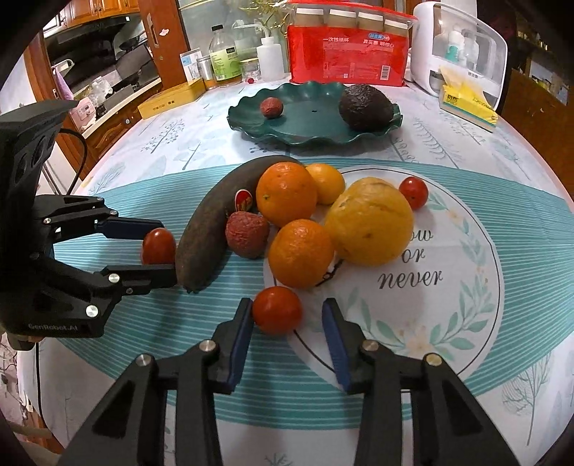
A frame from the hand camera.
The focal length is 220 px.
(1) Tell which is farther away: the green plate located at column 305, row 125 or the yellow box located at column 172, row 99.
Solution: the yellow box
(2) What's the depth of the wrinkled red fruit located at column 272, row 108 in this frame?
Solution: 25.4 cm
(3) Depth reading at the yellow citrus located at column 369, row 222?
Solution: 10.8 cm
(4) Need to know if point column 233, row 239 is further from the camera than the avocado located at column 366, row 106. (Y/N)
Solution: N
